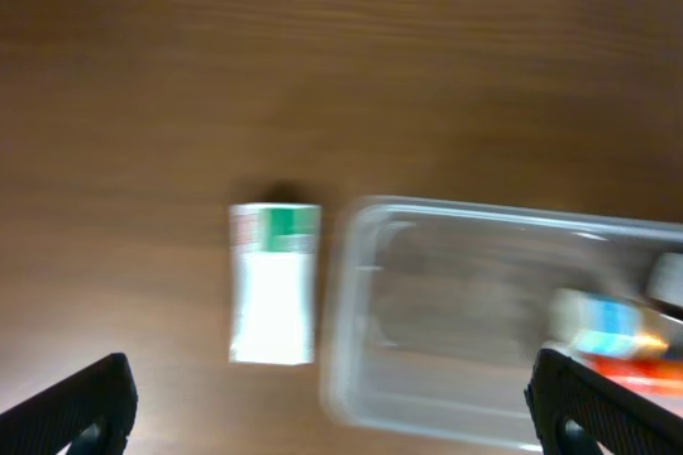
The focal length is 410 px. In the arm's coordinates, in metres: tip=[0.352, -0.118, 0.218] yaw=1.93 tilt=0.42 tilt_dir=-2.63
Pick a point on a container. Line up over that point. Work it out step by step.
Container: pixel (452, 269)
Spot straight below the gripper: (354, 260)
Error right in the picture ~ 0.077 m
Error up in the picture ~ -0.006 m
Picture right, in the arm's axes = (cos(yaw), sin(yaw)) = (cos(1.93), sin(1.93)) = (-0.352, 0.936)
Picture up, in the arm's axes = (-sin(yaw), cos(yaw)) = (-0.936, -0.352)
Move = error right * picture right + error up * picture up = 0.077 * (-0.352, 0.936) + (-0.006) * (-0.936, -0.352) = (-0.021, 0.074) m
Goal = tip + move = (0.352, -0.118) + (-0.021, 0.074) = (0.331, -0.044) m
Length of the move = sqrt((-0.021)**2 + 0.074**2) = 0.077 m
Lined up before the move (within 0.02 m)? 0.077 >= 0.02, so no
